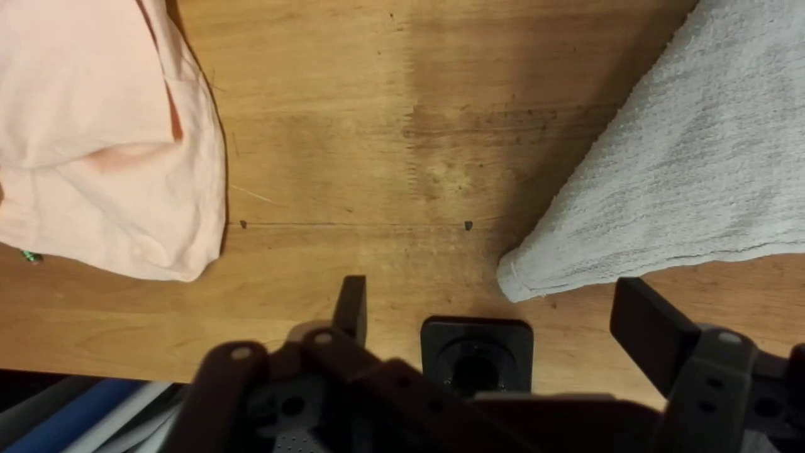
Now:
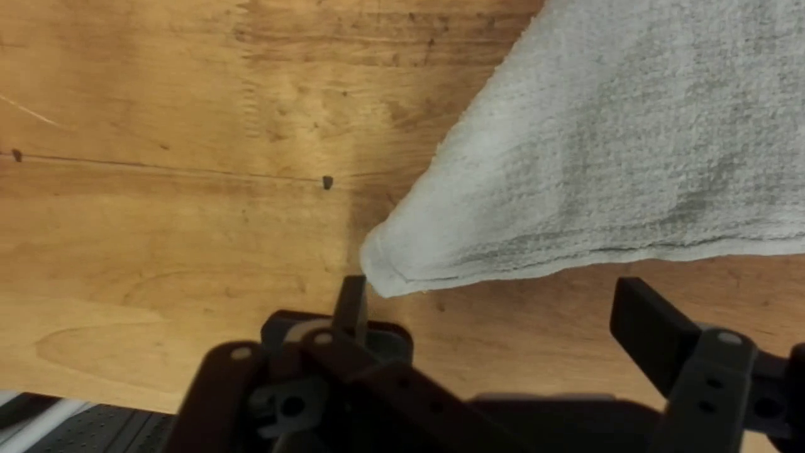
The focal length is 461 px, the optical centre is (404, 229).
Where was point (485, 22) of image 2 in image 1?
[582, 111]
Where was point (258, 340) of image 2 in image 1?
[415, 338]
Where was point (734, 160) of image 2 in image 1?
[772, 190]
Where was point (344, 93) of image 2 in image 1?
[481, 165]
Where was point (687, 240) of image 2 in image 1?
[740, 247]
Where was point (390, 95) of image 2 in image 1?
[514, 164]
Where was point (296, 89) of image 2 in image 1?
[446, 165]
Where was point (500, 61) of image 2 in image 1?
[596, 139]
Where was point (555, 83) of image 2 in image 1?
[637, 153]
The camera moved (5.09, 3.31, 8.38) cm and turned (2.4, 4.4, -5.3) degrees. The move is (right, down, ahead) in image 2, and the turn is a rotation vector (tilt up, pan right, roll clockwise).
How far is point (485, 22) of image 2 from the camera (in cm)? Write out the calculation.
In image 1: (582, 111)
Lens distortion: small
Corrected for the turn = (582, 111) rotated by (-2.4, -4.4, 5.3) degrees = (550, 149)
Shift in y = 149 - 22 = 127 px
Pixels from centre = 149 - 229 = -80 px
Depth = (focal length * move down - pixels from centre * move ahead) / shift = (461 * 3.31 - (-80) * 8.38) / 127 = (1525.91 - (-670.4)) / 127 = 2196.31 / 127 = 17.3 cm
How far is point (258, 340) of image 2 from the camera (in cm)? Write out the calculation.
In image 1: (415, 338)
Lens distortion: small
Corrected for the turn = (415, 338) rotated by (-2.4, -4.4, 5.3) degrees = (368, 358)
Shift in x = 368 - 258 = 110 px
Pixels from centre = 368 - 404 = -36 px
Depth = (focal length * move right - pixels from centre * move ahead) / shift = (461 * 5.09 - (-36) * 8.38) / 110 = (2346.49 - (-301.68)) / 110 = 2648.17 / 110 = 24.1 cm
